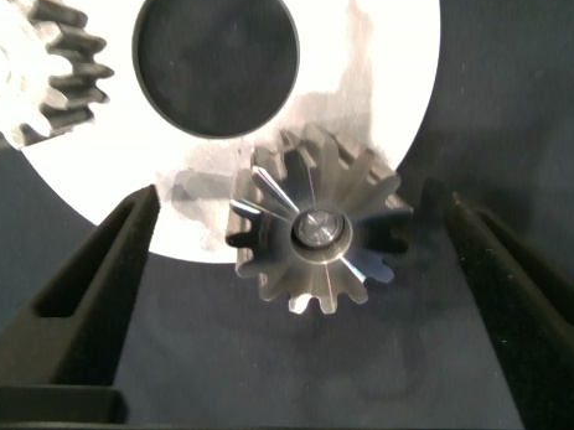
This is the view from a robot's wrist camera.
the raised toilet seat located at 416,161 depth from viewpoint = raised toilet seat not found
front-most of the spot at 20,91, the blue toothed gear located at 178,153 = blue toothed gear not visible
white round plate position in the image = 393,66
